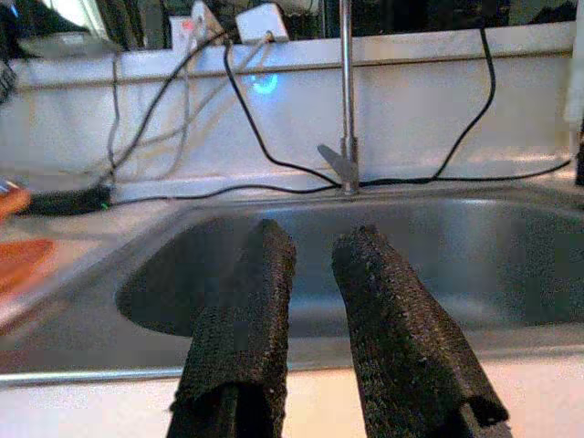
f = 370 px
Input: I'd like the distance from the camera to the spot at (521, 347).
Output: 165 millimetres.
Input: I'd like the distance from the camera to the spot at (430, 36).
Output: 546 millimetres.
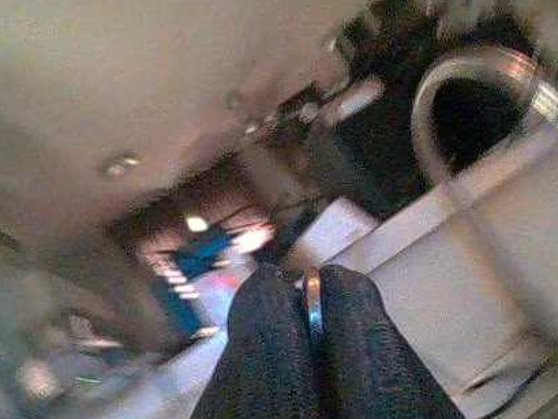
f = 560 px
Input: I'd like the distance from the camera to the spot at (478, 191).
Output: 626 millimetres.
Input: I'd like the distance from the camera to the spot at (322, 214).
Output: 584 millimetres.
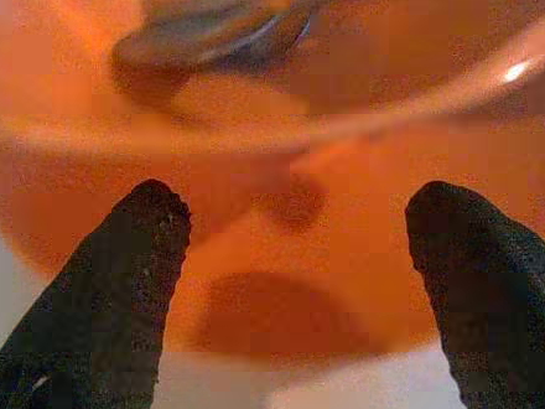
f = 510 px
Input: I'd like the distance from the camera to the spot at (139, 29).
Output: 164 millimetres.
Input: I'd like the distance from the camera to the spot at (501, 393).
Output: 72 millimetres.
